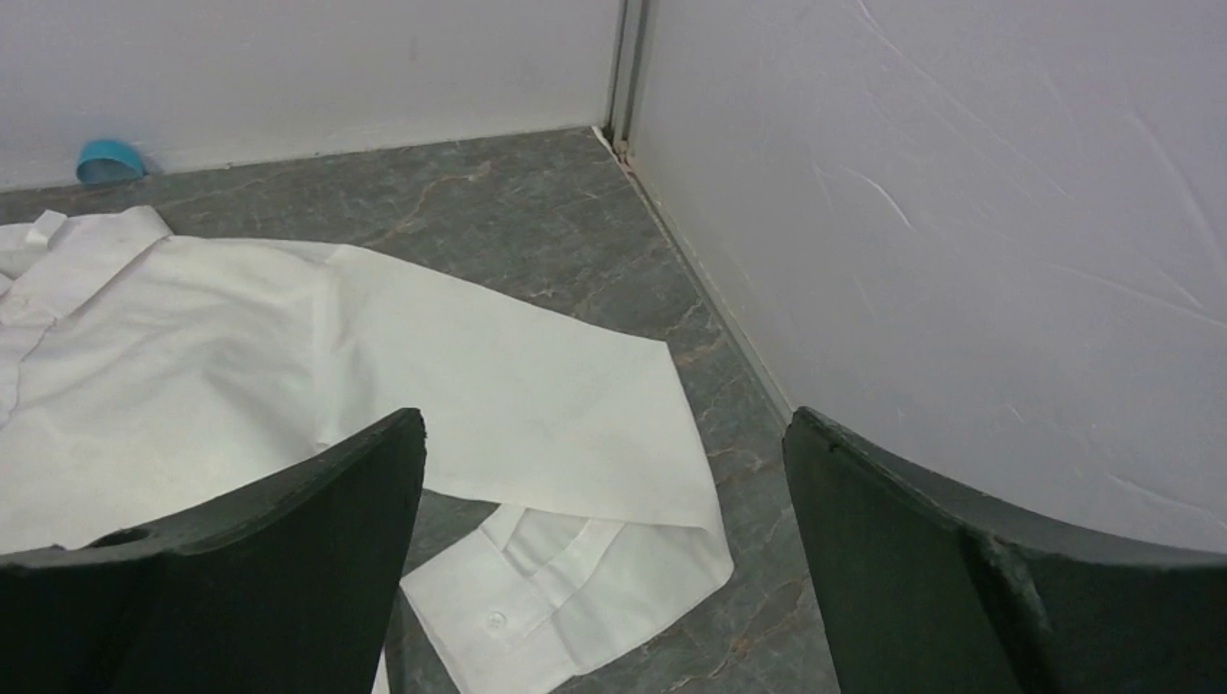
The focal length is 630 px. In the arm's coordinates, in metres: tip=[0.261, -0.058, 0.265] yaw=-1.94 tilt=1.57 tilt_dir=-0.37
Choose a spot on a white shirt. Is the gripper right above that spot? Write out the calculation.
White shirt: at (206, 354)
Going straight down, the gripper lands at: (559, 667)
Error right in the image ~ -0.264 m
Error up in the image ~ 0.197 m
Image right, in the arm's axes = (cos(yaw), sin(yaw)) = (cos(-1.94), sin(-1.94)) = (-0.361, -0.933)
Image up, in the arm's axes = (-sin(yaw), cos(yaw)) = (0.933, -0.361)
Move = error right * image right + error up * image up = -0.264 * (-0.361, -0.933) + 0.197 * (0.933, -0.361) = (0.279, 0.175) m
Goal = tip + move = (0.261, -0.058) + (0.279, 0.175) = (0.540, 0.117) m
Distance to move = sqrt(0.279**2 + 0.175**2) = 0.329 m
Lined up (within 0.02 m)? 0.329 >= 0.02, so no
